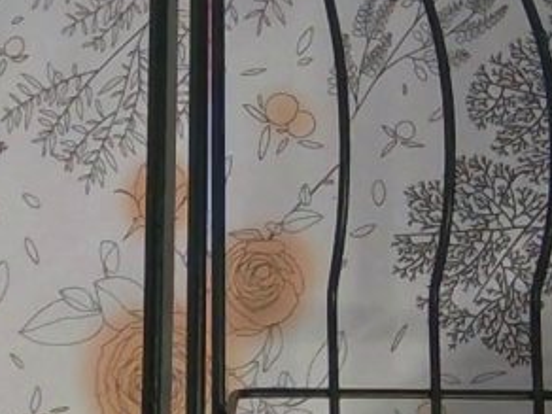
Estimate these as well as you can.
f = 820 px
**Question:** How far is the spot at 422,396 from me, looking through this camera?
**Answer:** 0.246 m

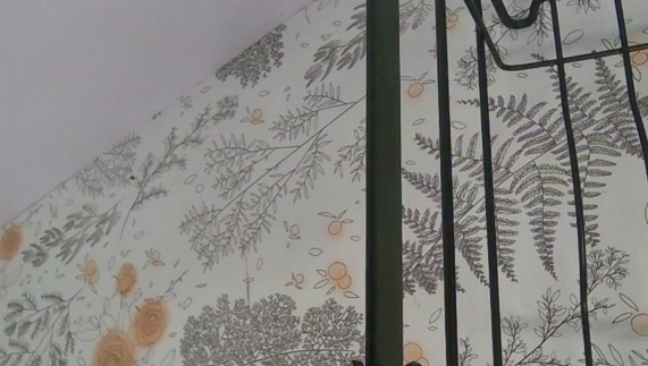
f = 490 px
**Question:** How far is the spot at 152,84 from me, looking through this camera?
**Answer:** 0.346 m

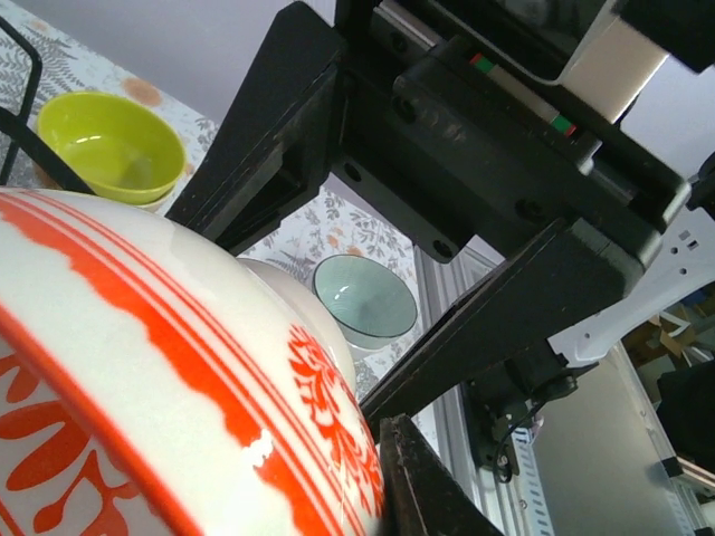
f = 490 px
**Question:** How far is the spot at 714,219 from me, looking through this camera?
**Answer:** 0.383 m

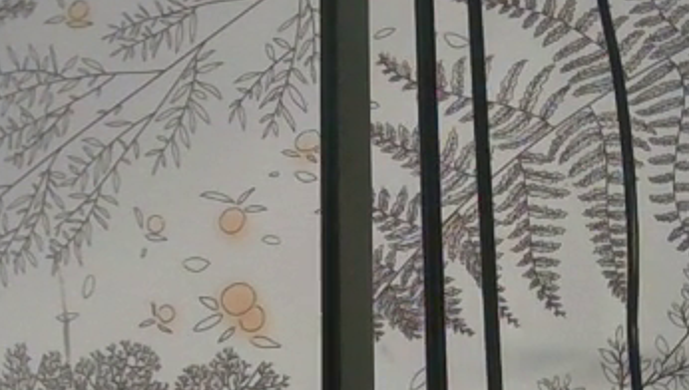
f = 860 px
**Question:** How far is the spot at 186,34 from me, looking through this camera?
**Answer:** 0.283 m

